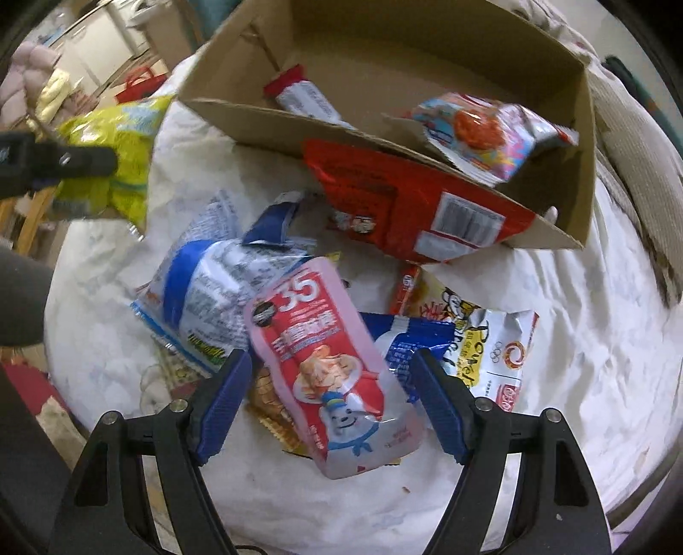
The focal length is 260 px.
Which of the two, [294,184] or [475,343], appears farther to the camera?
[294,184]

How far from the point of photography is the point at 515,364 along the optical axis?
121 millimetres

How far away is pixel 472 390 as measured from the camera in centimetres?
12.2

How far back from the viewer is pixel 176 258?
0.426 feet

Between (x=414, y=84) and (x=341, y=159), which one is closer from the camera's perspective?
(x=341, y=159)

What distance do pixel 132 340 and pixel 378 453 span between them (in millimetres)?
196

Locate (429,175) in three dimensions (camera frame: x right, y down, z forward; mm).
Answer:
(42, -46, 99)

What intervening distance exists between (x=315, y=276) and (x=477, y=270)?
131mm

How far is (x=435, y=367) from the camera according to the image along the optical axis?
0.095 meters

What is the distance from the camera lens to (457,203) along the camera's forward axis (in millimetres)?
103

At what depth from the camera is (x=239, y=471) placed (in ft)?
0.462

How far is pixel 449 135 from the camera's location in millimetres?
126

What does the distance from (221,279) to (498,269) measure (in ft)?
0.658

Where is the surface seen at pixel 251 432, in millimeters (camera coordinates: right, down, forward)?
(-53, 99, 150)

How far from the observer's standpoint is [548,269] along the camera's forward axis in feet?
0.589

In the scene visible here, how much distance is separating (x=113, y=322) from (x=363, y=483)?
23.5 cm

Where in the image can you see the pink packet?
(328, 363)

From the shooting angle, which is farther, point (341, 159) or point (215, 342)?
point (215, 342)
